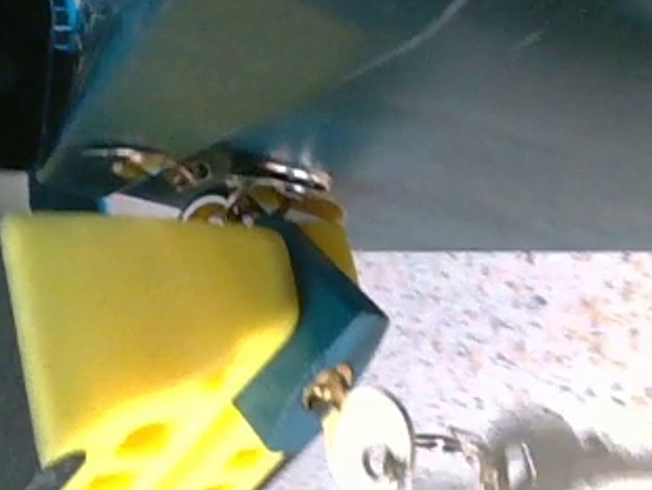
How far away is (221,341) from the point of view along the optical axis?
0.106 m

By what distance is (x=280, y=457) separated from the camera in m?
0.138

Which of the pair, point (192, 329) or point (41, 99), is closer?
point (192, 329)

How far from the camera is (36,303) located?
0.347ft

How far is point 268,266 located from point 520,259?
122mm

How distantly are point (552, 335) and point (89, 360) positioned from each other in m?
0.136

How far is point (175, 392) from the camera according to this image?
10.4cm

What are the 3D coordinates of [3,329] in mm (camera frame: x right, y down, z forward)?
(-43, 11, 109)

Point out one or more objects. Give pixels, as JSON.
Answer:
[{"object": "key", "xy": [375, 448]}]

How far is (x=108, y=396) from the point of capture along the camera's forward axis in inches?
4.04

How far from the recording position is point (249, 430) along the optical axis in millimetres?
119

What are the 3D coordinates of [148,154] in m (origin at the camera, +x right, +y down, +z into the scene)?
(-0.023, -0.012, 0.109)

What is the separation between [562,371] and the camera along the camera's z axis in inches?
8.12

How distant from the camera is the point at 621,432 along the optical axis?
7.45 inches

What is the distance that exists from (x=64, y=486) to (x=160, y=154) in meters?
0.045

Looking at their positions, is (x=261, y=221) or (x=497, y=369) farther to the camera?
(x=497, y=369)

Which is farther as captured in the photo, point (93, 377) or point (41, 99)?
point (41, 99)

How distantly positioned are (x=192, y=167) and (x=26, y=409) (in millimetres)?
39
